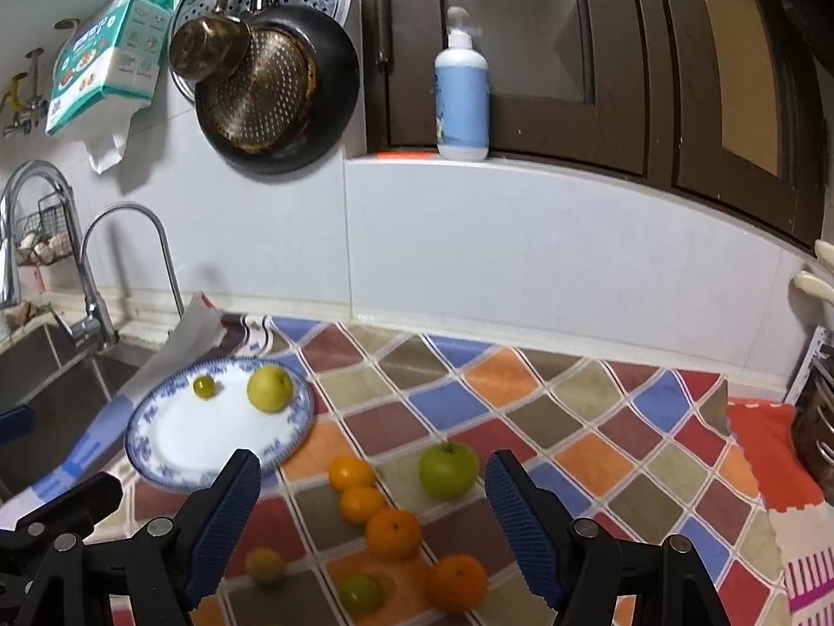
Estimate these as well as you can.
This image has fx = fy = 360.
Is this statement false or true: the green apple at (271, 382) is not to the left of the green fruit at (450, 464)? Format: JSON

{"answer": "false"}

In a horizontally mirrored copy of this shot, the green fruit at (450, 464) sits on which side of the green apple, left or right? Format: JSON

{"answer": "left"}

Suppose the plate at (182, 438) gets bumped rightward in the photo. Does that move it toward the centre? Format: JSON

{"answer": "yes"}

Would it be wrong to say the plate at (182, 438) is in the right half of the picture? Format: JSON

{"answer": "yes"}

